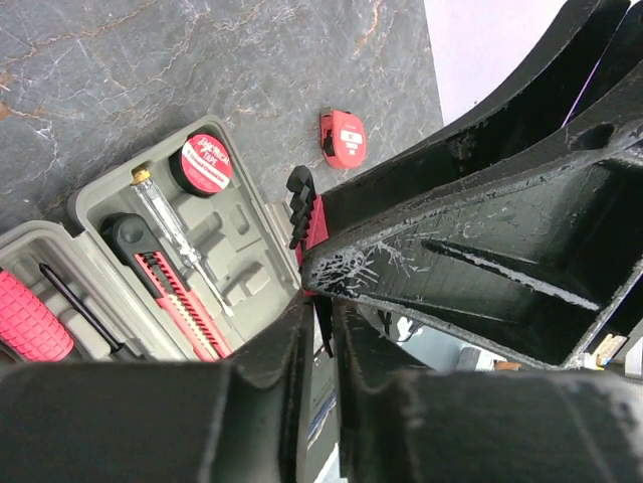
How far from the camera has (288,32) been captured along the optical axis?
1.219 feet

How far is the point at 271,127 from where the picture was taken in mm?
358

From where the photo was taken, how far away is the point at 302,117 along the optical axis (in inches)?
15.49

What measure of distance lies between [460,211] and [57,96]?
0.23m

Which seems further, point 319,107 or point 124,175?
point 319,107

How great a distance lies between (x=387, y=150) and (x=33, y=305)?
443mm

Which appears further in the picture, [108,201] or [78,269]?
[108,201]

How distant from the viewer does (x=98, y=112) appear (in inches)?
9.35

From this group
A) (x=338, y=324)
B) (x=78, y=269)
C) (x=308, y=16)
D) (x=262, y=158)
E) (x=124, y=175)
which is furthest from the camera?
(x=308, y=16)

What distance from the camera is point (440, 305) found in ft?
0.39

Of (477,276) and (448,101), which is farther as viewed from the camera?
(448,101)

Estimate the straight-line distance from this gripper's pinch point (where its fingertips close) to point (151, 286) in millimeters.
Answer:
147

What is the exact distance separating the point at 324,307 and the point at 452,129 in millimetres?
77

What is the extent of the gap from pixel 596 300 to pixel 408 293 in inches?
1.95

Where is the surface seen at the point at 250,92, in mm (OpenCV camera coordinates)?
(-66, -129, 336)

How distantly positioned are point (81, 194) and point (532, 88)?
217 mm

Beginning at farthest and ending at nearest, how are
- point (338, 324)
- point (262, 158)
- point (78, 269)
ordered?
1. point (262, 158)
2. point (78, 269)
3. point (338, 324)

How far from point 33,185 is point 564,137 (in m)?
0.25

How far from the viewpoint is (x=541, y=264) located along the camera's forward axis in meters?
0.11

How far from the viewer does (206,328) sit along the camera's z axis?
284 mm

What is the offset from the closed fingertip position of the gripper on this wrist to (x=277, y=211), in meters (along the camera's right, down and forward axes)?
(-0.039, -0.045, 0.176)

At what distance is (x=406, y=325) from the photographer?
1.969 ft

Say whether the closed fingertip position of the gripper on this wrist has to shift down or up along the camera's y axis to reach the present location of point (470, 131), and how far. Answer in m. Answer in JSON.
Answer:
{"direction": "up", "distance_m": 0.058}

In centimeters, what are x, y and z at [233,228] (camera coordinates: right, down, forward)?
(-7.4, -1.1, 31.2)

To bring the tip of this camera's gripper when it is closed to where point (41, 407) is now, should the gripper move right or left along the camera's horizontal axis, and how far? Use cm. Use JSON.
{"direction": "left", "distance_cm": 2.2}

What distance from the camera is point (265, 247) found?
1.119 feet

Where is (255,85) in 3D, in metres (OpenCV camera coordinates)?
(-0.062, -0.136, 0.340)
